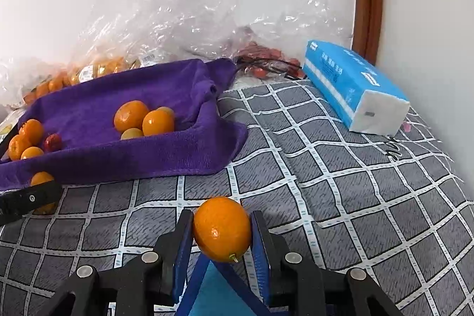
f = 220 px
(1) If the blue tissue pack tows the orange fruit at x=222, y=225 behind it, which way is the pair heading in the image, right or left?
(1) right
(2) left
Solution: (1) right
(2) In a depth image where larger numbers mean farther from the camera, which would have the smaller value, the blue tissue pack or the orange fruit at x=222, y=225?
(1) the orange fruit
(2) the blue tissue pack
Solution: (1) the orange fruit
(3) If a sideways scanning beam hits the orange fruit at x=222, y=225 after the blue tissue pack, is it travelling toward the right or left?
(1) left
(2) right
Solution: (1) left
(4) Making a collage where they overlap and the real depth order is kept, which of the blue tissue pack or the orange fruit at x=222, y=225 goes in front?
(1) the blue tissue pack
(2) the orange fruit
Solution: (2) the orange fruit
